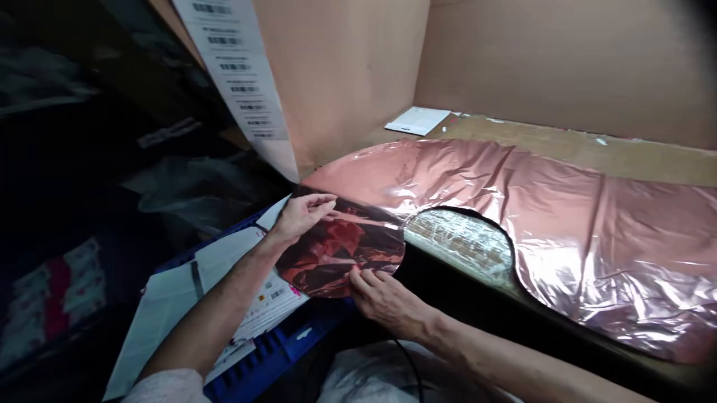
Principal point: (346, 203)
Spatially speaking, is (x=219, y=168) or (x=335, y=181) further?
(x=219, y=168)

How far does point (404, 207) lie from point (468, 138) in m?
0.35

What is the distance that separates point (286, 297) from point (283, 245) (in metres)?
0.15

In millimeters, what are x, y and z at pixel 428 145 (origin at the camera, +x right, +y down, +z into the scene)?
(225, -210, 485)

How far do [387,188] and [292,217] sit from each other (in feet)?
0.78

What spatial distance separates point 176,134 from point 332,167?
1796 mm

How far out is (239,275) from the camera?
227 millimetres

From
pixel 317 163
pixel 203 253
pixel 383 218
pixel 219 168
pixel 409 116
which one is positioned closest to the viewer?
pixel 383 218

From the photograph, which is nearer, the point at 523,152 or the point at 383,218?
the point at 383,218

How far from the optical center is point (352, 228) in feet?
1.35

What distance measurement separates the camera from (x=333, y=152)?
53.7cm

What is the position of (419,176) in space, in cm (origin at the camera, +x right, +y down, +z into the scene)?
(17.1, -8.0, 41.2)

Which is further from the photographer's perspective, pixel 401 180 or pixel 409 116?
pixel 409 116

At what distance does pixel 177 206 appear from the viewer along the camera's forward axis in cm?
60.4

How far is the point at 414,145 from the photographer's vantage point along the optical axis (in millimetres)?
492

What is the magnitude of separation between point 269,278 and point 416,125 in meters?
0.67

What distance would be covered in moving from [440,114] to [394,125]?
16.9cm

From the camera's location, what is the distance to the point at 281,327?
1.097ft

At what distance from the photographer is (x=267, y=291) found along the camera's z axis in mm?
317

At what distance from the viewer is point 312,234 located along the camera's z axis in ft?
1.32

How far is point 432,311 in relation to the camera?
22.2 centimetres

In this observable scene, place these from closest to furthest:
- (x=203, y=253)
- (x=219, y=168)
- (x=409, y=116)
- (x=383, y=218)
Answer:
(x=383, y=218)
(x=203, y=253)
(x=409, y=116)
(x=219, y=168)

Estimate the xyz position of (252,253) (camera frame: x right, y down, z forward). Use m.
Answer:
(-0.125, 0.089, 0.235)
